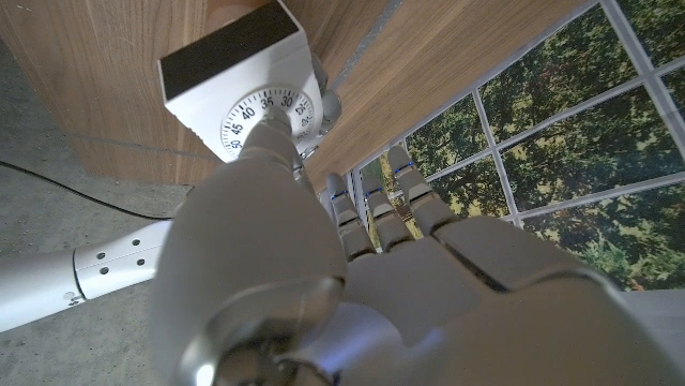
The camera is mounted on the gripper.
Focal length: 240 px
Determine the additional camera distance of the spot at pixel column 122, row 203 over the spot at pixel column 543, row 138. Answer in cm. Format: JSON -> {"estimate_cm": 30.7}
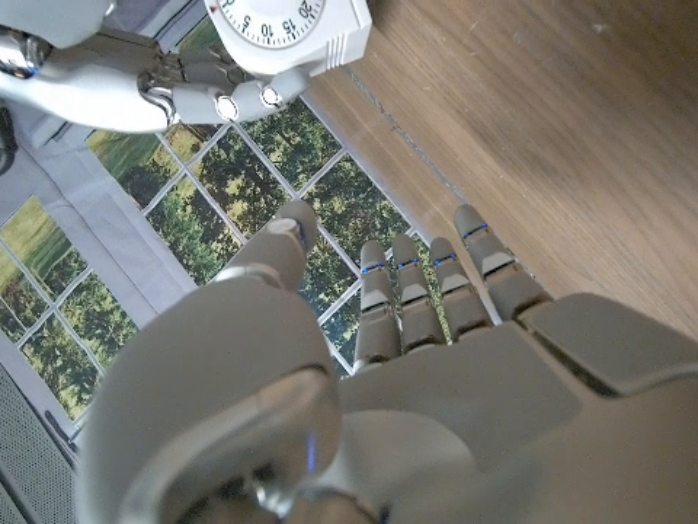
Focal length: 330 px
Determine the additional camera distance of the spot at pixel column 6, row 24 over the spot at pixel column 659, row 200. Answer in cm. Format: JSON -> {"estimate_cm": 7.5}
